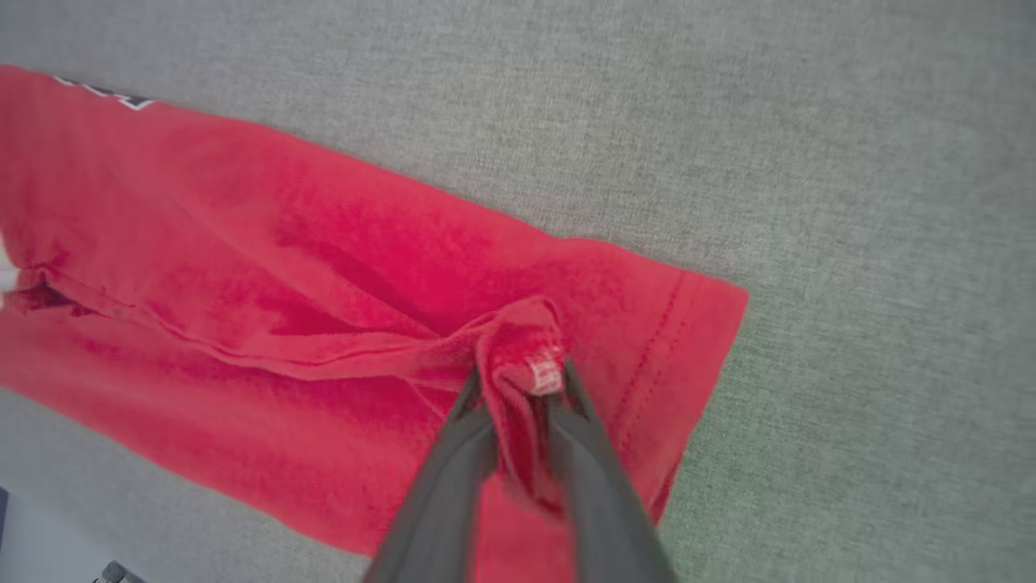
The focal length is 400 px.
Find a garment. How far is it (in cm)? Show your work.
Position in the image: (261, 306)
Endpoints: (263, 510), (378, 169)
Size in pixels = √((378 − 263)² + (510 − 169)²) = 360 px
True size ≈ 12.5 cm
Depth = focal length × true size / size in pixels = 400 × 12.5 / 360 = 13.9 cm
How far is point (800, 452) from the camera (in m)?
0.110
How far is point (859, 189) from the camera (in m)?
0.109
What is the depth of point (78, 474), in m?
0.187
